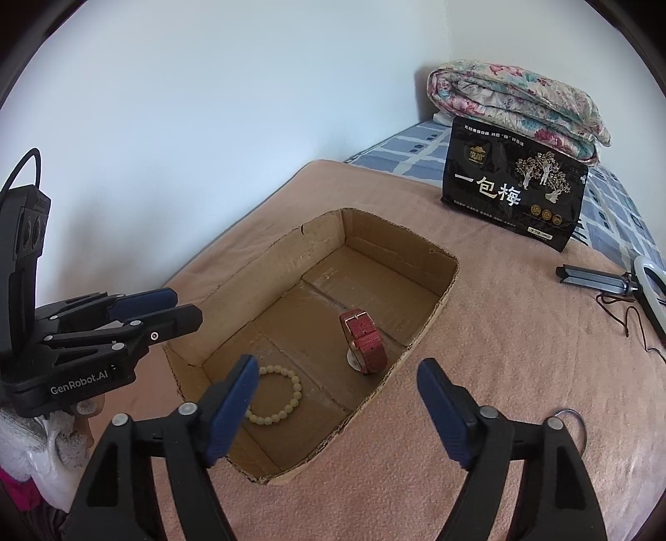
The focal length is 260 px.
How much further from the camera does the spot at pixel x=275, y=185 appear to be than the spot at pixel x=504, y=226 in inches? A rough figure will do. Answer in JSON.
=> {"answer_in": 6}
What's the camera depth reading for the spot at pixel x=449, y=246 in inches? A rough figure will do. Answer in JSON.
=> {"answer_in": 13}
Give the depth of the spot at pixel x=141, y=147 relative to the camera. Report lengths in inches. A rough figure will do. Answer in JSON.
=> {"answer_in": 10}
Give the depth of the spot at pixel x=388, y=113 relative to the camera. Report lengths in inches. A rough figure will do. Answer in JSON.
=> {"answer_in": 26}
